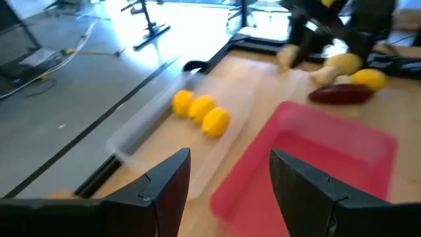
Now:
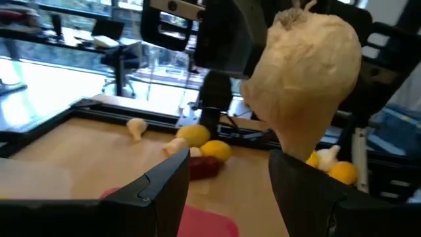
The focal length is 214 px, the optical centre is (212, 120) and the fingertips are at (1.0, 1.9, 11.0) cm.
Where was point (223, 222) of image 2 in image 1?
[379, 138]
